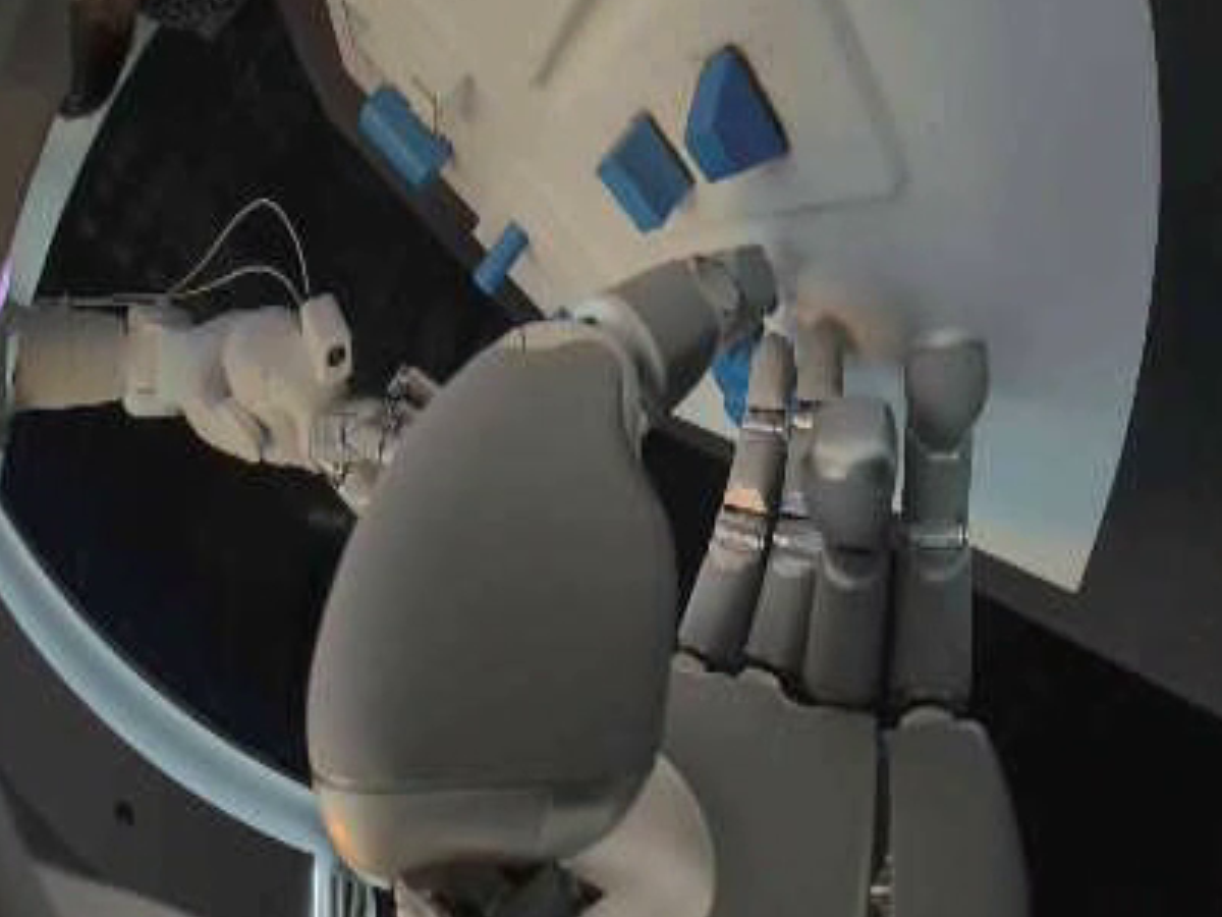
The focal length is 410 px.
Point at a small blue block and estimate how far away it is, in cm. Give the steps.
Location: (728, 123)
Edge pixels: (702, 73), (749, 166)
Apparent size = √((749 - 702)² + (166 - 73)²) = 104 px
Physical size ≈ 2.0 cm
Distance from the camera = focal length × physical size / apparent size = 410 × 2.0 / 104 = 7.9 cm
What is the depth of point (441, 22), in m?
0.125
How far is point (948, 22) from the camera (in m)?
0.047
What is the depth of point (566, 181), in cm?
17.0
